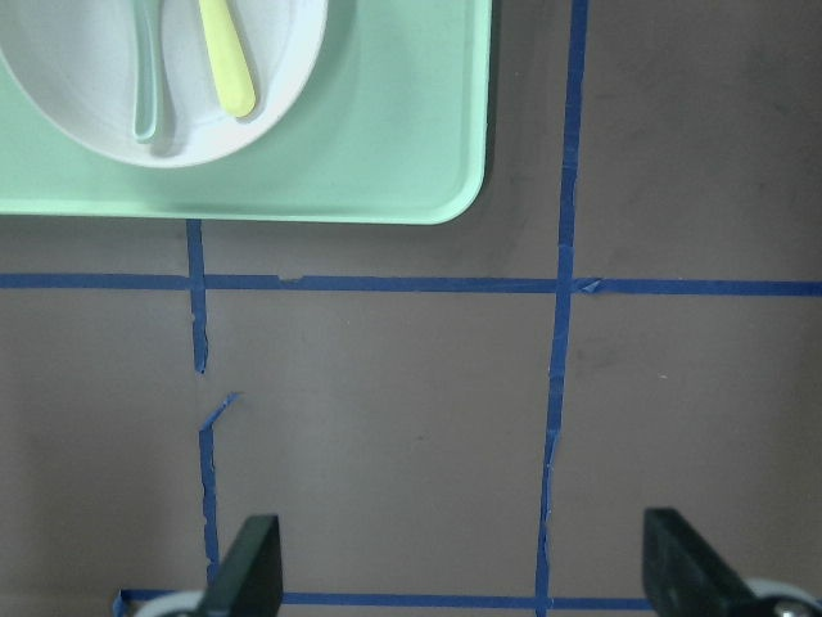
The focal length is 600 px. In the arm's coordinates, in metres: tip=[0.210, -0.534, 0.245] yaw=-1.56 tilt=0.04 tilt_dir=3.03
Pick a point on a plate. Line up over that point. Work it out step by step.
Plate: at (69, 50)
Where the gripper would land: (436, 345)
Offset right in the picture ≈ -0.219 m
Offset up in the picture ≈ 0.189 m
Picture right, in the arm's axes = (cos(yaw), sin(yaw)) = (cos(-1.56), sin(-1.56)) = (0.011, -1.000)
Picture up, in the arm's axes = (-sin(yaw), cos(yaw)) = (1.000, 0.011)
Move = offset right × picture right + offset up × picture up = -0.219 × (0.011, -1.000) + 0.189 × (1.000, 0.011) = (0.187, 0.221) m
Target = tip + move = (0.210, -0.534) + (0.187, 0.221) = (0.397, -0.313) m
Length of the move = √(0.187² + 0.221²) = 0.289 m
Lined up before the move (within 0.02 m)? 0.289 ≥ 0.02, so no
